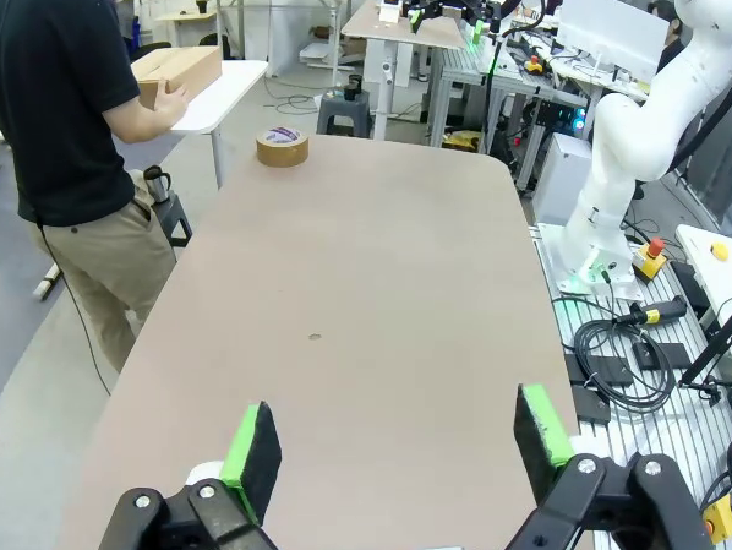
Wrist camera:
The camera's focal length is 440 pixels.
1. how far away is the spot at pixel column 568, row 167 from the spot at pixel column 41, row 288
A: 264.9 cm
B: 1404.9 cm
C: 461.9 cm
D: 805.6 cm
A
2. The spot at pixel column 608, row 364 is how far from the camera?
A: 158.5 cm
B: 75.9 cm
B
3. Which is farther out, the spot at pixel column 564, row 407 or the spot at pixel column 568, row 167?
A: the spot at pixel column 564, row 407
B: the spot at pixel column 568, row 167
B
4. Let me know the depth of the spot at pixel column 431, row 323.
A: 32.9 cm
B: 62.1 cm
B
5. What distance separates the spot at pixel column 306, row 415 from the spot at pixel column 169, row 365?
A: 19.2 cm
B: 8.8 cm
A
